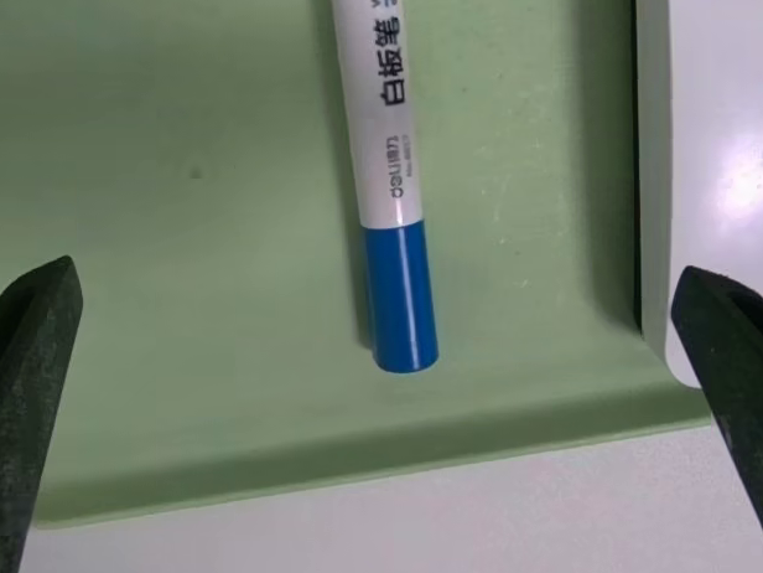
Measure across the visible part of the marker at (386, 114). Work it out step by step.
True size ≈ 1.4 cm
Edges: (347, 119), (411, 112)
Size in the image = √((411 - 347)² + (119 - 112)²) = 64 px
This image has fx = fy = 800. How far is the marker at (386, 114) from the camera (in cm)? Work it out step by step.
Distance = focal length × true size / size in the image = 800 × 1.4 / 64 = 17.5 cm
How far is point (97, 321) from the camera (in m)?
0.208
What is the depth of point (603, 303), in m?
0.215
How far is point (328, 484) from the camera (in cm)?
22.3
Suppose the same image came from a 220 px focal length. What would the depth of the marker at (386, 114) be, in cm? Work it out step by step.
Distance = focal length × true size / size in the image = 220 × 1.4 / 64 = 4.8 cm
